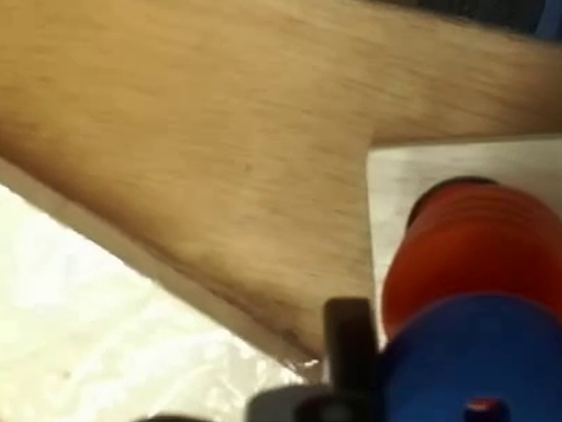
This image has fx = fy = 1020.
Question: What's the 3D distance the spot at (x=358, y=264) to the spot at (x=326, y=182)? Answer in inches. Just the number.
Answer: 0.8

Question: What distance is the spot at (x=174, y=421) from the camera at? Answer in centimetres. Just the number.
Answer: 12.0

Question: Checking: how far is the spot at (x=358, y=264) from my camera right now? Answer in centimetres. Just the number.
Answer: 24.1

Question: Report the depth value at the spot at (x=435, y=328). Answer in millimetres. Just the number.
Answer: 160

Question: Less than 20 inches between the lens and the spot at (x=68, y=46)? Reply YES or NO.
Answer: YES.

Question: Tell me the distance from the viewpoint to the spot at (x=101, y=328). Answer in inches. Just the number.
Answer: 9.2

